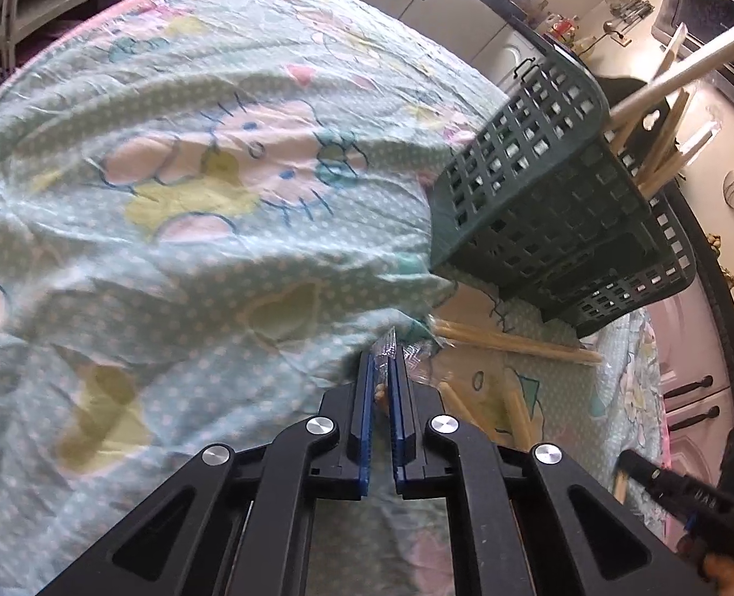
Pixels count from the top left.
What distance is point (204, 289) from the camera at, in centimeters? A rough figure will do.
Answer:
10
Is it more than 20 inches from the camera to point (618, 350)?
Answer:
no
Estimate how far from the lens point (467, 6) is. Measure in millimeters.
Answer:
992
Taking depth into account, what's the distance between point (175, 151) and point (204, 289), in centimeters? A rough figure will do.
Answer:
7
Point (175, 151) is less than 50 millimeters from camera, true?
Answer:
no
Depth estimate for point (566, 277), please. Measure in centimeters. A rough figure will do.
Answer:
18
